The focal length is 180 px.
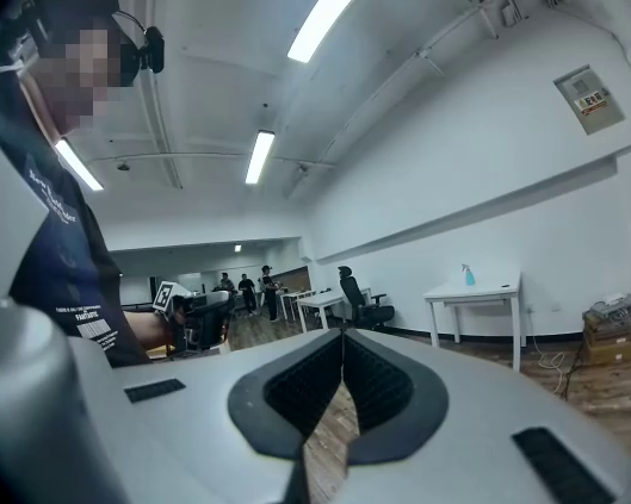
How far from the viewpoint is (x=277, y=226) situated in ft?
13.87

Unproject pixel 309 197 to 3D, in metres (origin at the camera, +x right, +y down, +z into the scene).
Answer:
(-0.163, -1.346, 4.301)

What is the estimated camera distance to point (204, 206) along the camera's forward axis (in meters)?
3.61

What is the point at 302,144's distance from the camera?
111.41 inches

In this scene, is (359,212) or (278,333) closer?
(359,212)

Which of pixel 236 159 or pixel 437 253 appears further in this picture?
pixel 236 159

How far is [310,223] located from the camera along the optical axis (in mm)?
4359

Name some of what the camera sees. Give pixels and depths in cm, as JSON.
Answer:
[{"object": "bottle", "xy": [468, 275], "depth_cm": 127.5}]

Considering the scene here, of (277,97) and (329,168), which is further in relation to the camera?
(329,168)

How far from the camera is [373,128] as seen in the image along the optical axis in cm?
225.0

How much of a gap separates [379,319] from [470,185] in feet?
6.25

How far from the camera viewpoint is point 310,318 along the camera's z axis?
14.442 feet

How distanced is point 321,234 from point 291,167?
1550 mm

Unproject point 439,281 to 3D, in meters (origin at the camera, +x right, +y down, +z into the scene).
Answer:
(1.463, 0.377, 1.823)

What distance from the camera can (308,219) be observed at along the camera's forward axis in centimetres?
445.5

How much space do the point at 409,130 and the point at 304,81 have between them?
141.0 cm

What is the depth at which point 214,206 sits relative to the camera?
145.77 inches

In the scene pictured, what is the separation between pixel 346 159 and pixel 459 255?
2397mm
